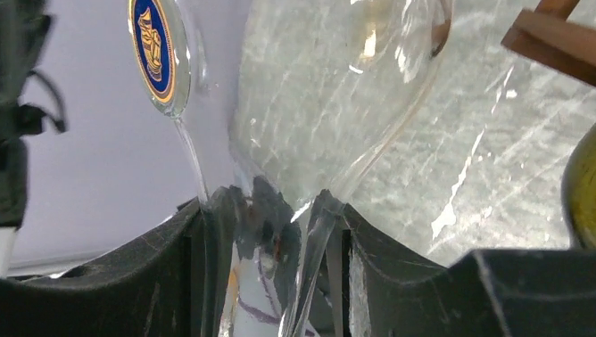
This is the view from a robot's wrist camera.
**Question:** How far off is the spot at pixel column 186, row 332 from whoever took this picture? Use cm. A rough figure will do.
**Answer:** ~10 cm

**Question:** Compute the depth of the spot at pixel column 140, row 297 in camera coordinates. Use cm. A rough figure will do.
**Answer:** ~7 cm

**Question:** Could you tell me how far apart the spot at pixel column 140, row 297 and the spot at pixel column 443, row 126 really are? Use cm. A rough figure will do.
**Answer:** ~35 cm

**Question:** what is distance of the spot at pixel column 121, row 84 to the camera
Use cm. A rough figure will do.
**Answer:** ~66 cm

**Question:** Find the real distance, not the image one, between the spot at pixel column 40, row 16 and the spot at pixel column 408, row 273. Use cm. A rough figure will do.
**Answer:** ~29 cm

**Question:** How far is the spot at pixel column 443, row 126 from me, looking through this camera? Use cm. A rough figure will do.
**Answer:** ~37 cm

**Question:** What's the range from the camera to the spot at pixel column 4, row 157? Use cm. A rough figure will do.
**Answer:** ~31 cm

